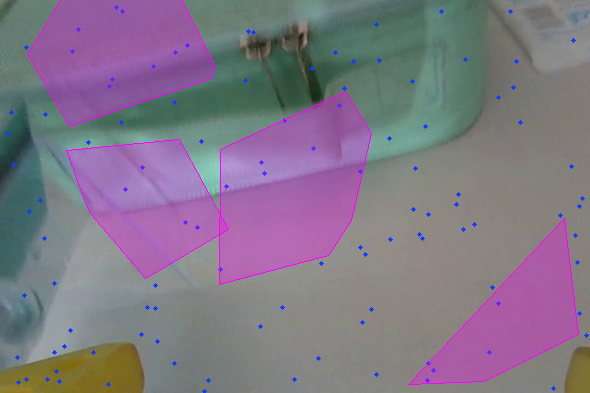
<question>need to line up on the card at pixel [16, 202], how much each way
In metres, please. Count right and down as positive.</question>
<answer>[-0.099, -0.019]</answer>
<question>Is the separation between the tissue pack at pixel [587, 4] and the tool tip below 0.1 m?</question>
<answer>No</answer>
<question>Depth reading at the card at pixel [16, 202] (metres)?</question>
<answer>0.125</answer>
